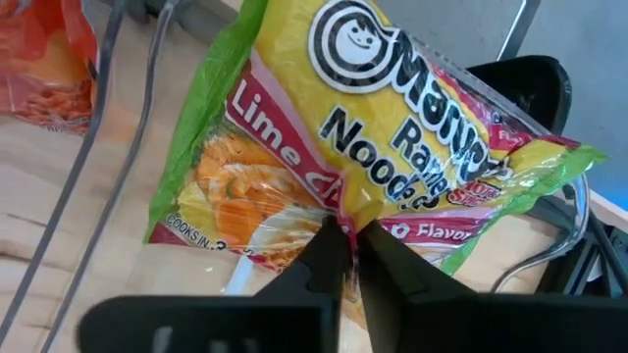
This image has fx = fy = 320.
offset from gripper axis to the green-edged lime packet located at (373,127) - Right 0.4 cm and up 3.9 cm
